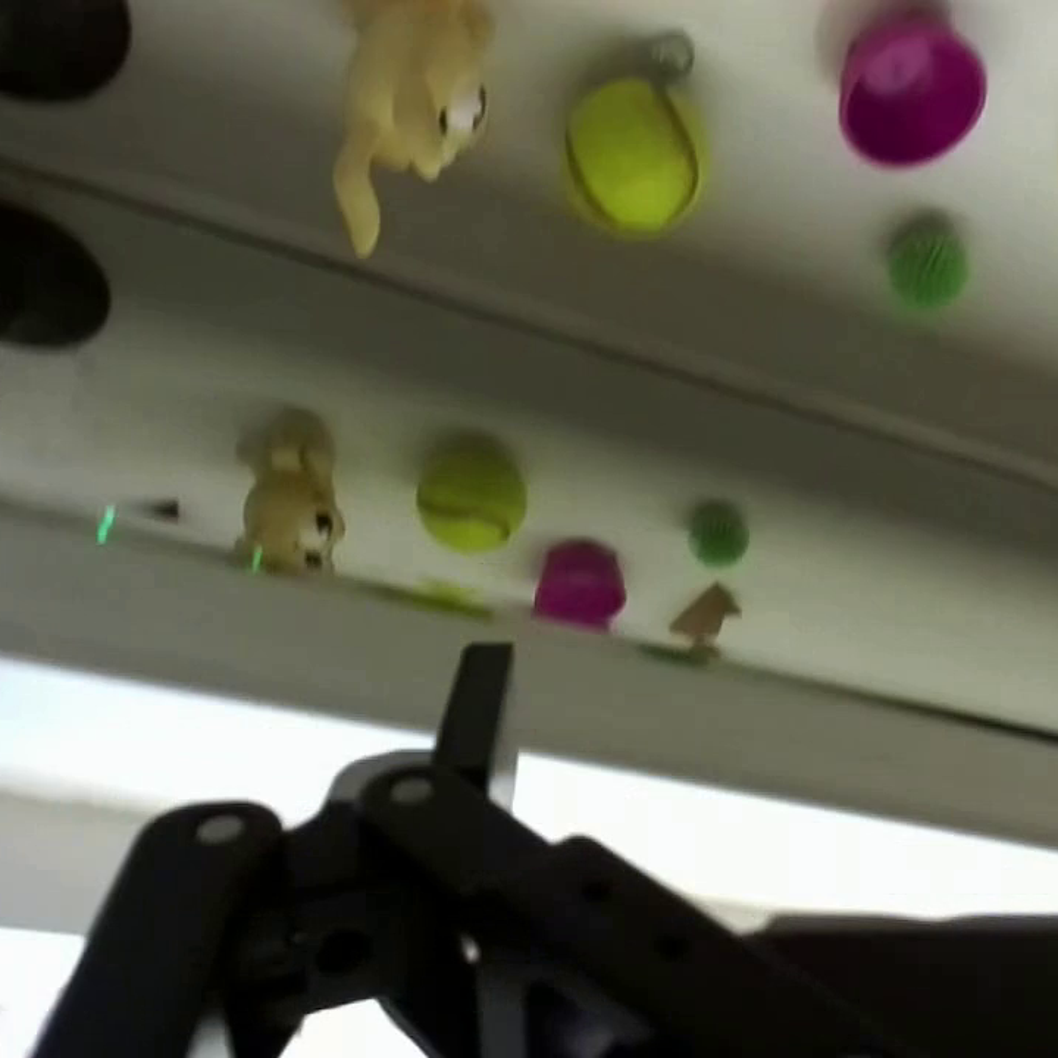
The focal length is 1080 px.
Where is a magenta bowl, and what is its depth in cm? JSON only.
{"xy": [911, 96], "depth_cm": 44.5}
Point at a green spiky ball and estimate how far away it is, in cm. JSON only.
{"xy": [926, 263], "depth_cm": 52.3}
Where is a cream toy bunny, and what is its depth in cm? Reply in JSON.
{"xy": [419, 87], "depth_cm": 36.8}
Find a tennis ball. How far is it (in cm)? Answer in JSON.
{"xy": [634, 157], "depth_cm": 43.5}
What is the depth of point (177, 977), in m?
0.088
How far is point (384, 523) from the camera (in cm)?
67.0
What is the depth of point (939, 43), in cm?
42.3
